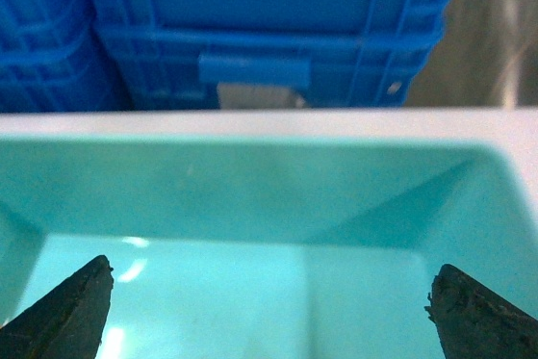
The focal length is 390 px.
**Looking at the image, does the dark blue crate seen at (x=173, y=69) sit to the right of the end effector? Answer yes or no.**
No

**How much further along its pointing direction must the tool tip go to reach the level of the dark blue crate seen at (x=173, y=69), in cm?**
Estimated 31.4cm.

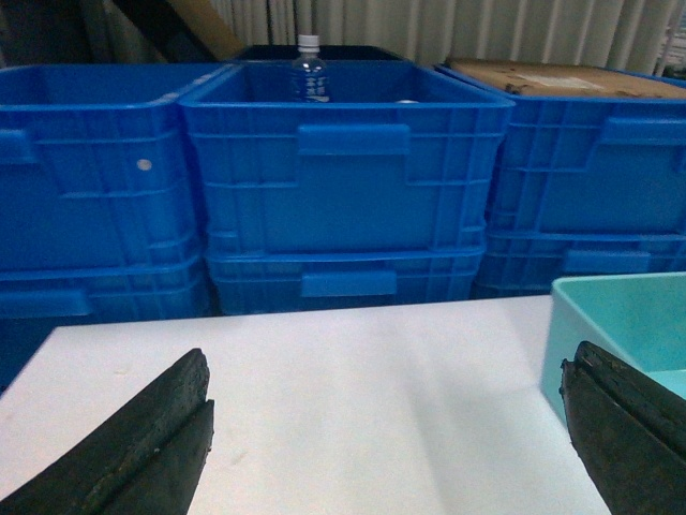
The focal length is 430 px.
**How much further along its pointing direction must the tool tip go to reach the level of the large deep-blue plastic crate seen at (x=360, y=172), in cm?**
Estimated 34.7cm.

